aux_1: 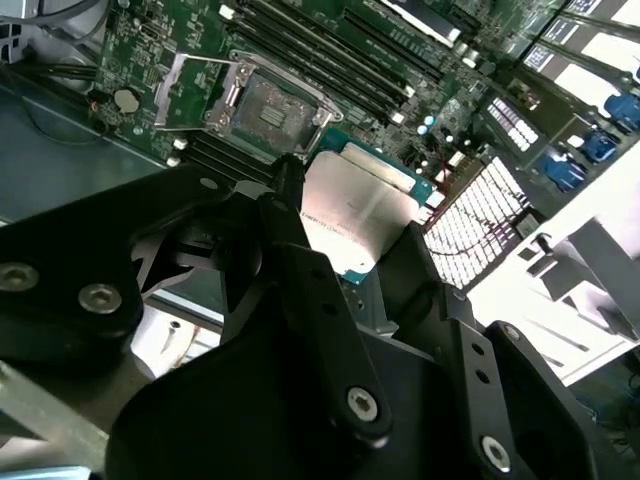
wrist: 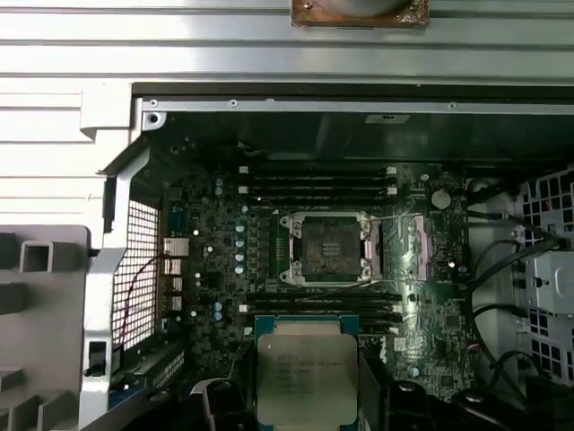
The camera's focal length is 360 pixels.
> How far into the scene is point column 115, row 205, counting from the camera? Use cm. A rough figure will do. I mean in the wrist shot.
23 cm.
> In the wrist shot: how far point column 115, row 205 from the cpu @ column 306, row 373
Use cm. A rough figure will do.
16 cm.
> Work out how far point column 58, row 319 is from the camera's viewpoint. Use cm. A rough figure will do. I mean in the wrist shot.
37 cm.
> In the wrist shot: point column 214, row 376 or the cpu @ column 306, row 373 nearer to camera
The cpu @ column 306, row 373.
